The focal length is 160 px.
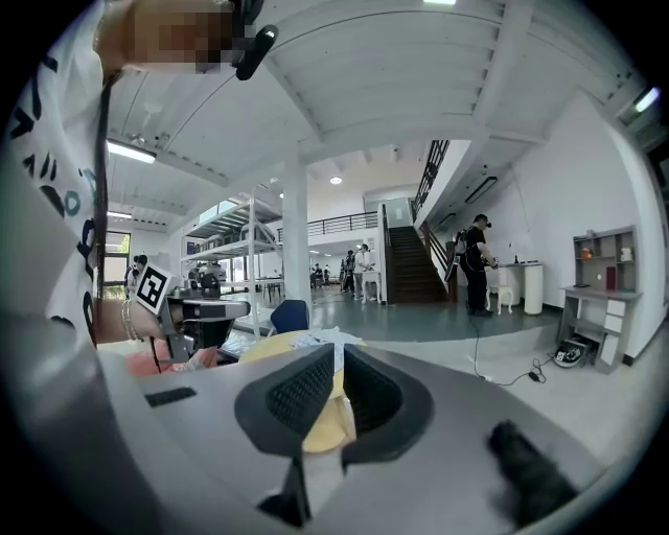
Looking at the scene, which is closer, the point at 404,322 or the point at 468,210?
the point at 404,322

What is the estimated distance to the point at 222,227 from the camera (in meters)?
1.970

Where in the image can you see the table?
(324,423)

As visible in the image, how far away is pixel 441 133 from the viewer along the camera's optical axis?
53.03 inches

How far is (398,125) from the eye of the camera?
1.442 m

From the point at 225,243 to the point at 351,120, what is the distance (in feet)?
7.331

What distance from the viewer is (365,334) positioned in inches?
75.89

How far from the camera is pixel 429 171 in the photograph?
13.281ft

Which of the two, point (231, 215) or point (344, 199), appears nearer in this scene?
point (231, 215)

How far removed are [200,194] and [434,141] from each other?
213.60 inches

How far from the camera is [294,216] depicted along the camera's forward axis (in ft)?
5.911

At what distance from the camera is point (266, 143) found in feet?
5.810

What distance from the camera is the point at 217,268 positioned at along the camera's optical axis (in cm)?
215.4

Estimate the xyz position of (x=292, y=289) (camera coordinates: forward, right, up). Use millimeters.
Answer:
(1785, -547, -295)

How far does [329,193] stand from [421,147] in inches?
201.55

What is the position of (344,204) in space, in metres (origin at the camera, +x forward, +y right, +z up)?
(7.954, 0.303, 3.212)

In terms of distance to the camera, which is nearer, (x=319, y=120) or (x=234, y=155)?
(x=319, y=120)

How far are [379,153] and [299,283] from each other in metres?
7.570
